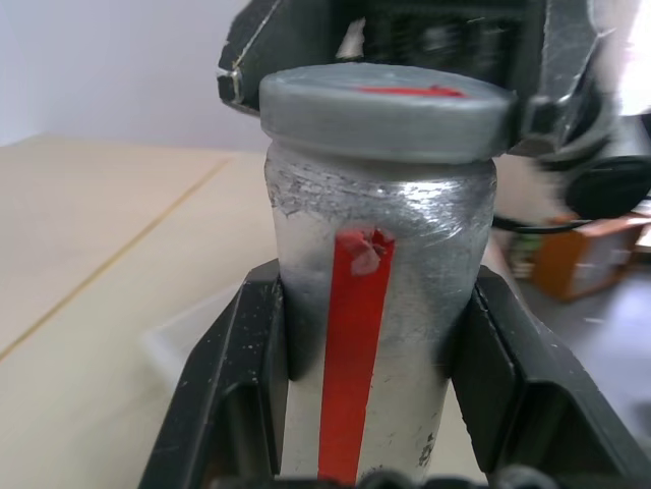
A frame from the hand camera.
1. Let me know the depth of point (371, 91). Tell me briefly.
It's about 0.058 meters away.
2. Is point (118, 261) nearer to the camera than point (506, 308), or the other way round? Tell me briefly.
Point (506, 308).
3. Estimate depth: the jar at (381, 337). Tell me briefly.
I'd say 0.071 meters.
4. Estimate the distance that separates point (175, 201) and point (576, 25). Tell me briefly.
It comes to 0.498 meters.
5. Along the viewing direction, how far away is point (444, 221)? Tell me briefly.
Estimated at 0.063 meters.
